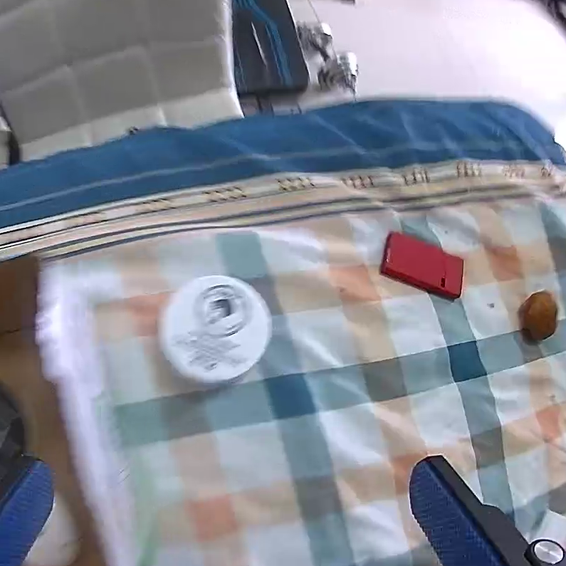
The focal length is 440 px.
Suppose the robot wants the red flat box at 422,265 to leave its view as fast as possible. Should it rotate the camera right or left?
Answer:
left
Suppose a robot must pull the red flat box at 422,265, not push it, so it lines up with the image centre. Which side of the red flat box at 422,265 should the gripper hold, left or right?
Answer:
left
